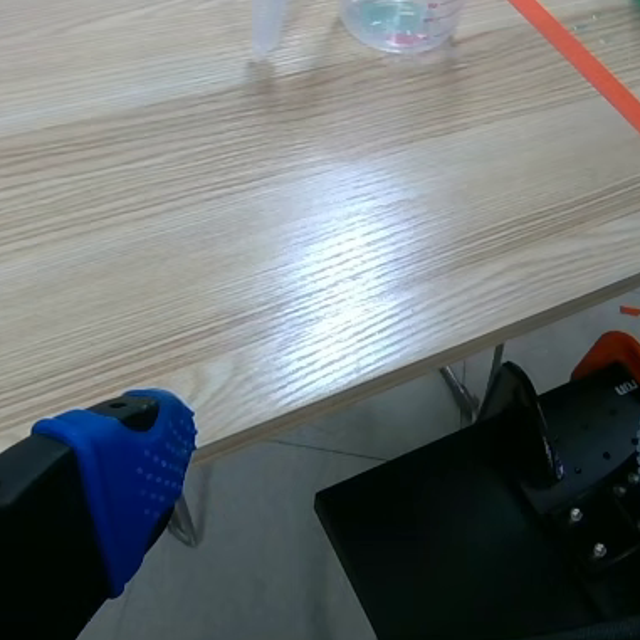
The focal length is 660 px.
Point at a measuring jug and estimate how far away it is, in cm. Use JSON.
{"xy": [398, 14], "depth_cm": 37.7}
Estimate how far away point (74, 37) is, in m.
0.38
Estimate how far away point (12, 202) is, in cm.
31.3
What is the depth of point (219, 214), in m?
0.32
